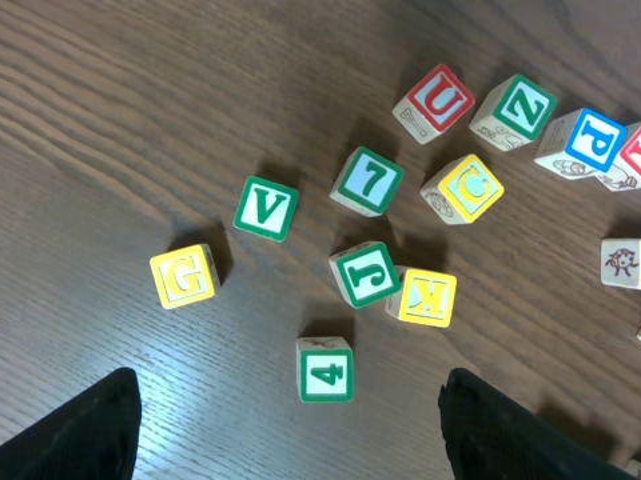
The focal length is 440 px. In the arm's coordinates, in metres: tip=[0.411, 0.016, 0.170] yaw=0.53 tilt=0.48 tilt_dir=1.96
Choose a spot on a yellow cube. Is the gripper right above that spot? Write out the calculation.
Yellow cube: pixel (182, 267)
Where the gripper would land: (265, 299)
Error right in the picture ≈ -0.047 m
Error up in the picture ≈ 0.021 m
Picture right, in the arm's axes = (cos(yaw), sin(yaw)) = (cos(0.53), sin(0.53)) = (0.863, 0.506)
Picture up, in the arm's axes = (-sin(yaw), cos(yaw)) = (-0.506, 0.863)
Move = error right × picture right + error up × picture up = -0.047 × (0.863, 0.506) + 0.021 × (-0.506, 0.863) = (-0.051, -0.006) m
Target = tip + move = (0.411, 0.016) + (-0.051, -0.006) = (0.360, 0.010) m
Length of the move = √((-0.051)² + (-0.006)²) = 0.051 m
Lined up (within 0.02 m)? 0.051 ≥ 0.02, so no
